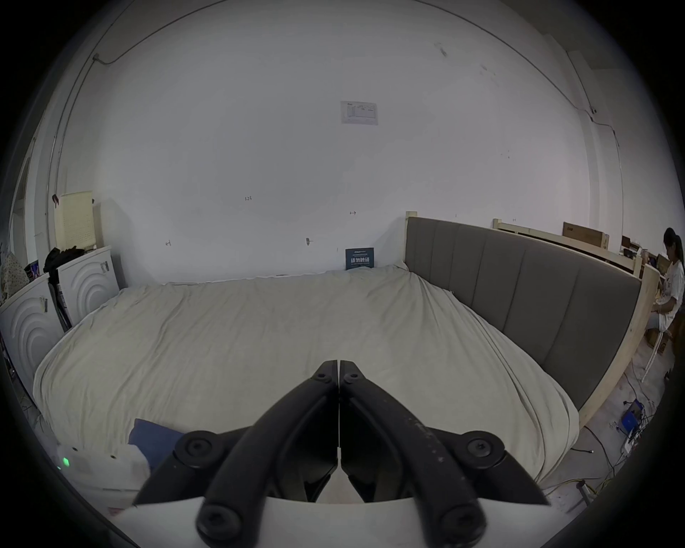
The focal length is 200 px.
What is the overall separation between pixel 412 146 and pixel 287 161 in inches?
30.78

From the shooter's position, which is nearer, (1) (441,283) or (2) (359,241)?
(1) (441,283)

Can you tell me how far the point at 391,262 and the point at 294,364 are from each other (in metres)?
0.98

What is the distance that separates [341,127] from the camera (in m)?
0.99

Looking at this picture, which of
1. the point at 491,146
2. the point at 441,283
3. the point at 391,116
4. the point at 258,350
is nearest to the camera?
the point at 258,350

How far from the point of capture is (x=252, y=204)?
1057 millimetres

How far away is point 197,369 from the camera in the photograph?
405mm

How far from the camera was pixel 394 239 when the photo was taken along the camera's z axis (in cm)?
124.4

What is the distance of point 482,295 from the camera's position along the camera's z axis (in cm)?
53.4

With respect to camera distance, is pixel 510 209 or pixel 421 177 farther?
pixel 510 209

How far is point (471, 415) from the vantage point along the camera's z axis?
0.28 m

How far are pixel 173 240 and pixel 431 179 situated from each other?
1751 mm

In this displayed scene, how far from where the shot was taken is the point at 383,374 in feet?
1.38

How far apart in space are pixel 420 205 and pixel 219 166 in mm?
1275

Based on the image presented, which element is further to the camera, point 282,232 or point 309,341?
point 282,232

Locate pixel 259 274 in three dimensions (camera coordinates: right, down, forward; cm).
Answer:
(-51.8, 0.1, 118.9)

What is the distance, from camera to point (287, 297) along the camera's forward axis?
0.83m

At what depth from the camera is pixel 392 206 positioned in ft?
3.87

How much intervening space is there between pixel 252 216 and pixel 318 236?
0.41 meters

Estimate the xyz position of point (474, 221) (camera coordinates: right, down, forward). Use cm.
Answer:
(98.7, -40.2, 127.9)

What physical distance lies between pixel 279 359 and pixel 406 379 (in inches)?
12.42

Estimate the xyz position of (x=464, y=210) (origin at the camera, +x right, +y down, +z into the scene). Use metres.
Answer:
(0.873, -0.460, 1.244)

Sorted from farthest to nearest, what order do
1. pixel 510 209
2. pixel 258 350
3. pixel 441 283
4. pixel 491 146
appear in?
pixel 510 209 → pixel 491 146 → pixel 441 283 → pixel 258 350
